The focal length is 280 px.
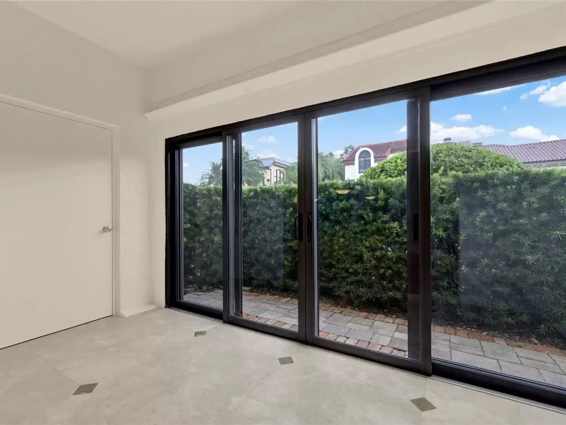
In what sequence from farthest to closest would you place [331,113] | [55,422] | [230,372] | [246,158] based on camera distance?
1. [246,158]
2. [331,113]
3. [230,372]
4. [55,422]

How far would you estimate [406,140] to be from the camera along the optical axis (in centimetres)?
204

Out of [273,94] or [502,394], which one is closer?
[502,394]

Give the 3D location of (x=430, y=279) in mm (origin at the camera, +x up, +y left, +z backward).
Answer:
(-477, -1052, -1967)

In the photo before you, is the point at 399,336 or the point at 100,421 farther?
the point at 399,336

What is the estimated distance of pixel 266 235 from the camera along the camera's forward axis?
275cm

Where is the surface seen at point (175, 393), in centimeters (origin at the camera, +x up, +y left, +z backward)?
(-113, 67, -175)

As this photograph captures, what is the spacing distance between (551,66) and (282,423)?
2563 mm

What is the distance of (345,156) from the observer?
229cm

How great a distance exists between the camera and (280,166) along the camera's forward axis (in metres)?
2.64

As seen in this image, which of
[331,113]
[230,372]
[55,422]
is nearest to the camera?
[55,422]

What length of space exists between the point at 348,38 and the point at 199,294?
293cm

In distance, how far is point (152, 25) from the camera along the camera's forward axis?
2.43 m

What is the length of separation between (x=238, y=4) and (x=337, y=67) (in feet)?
2.94

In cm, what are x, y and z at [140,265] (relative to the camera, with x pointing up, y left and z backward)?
(-63, 169, -332)

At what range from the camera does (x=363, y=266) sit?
7.34ft

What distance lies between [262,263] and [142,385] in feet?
4.41

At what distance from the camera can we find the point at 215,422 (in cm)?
150

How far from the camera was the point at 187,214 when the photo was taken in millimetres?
3399

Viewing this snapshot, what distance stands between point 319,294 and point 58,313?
2474mm

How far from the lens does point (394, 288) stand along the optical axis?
2118 millimetres

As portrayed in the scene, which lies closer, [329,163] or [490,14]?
[490,14]

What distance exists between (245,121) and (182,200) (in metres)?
1.33
